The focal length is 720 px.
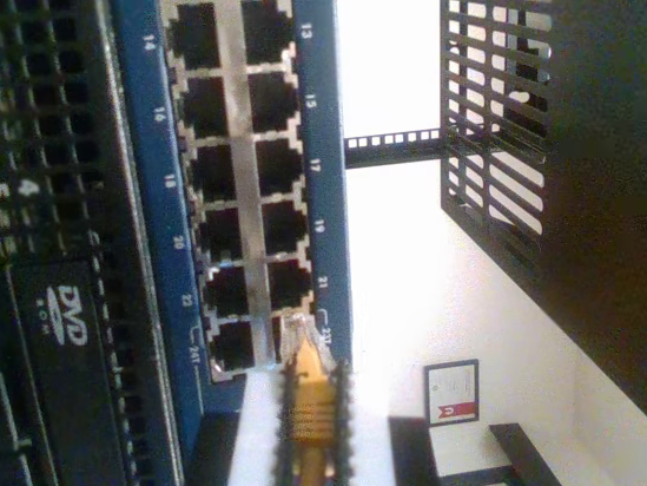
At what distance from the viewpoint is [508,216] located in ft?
1.498

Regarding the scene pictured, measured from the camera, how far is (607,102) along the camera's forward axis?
324 millimetres

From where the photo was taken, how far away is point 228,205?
15.4 centimetres

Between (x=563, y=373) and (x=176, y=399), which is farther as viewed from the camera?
(x=563, y=373)

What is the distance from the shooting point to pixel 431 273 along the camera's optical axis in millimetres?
2712

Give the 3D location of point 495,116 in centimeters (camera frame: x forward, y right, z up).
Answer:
(45.6, 10.9, 8.1)

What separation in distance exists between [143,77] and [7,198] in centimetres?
3.4

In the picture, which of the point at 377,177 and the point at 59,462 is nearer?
the point at 59,462

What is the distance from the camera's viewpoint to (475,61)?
1.575ft

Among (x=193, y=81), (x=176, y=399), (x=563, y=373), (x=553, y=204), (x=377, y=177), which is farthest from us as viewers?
(x=563, y=373)

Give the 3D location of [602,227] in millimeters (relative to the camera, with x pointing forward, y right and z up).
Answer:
(343, 132, 8)

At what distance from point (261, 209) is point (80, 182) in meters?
0.038

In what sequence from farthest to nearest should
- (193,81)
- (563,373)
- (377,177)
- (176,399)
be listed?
(563,373)
(377,177)
(176,399)
(193,81)

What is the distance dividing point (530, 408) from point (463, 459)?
345mm

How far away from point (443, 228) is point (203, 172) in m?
2.555

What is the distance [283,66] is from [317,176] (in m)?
0.025

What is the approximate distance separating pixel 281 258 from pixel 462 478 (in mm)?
3010

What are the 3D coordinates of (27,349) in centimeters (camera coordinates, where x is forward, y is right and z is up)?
(14.6, -6.0, -2.1)

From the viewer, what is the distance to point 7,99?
0.418 ft

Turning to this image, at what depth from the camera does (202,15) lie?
0.138 m

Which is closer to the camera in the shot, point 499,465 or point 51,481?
point 51,481

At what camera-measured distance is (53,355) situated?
0.484ft

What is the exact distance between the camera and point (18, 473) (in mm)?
156
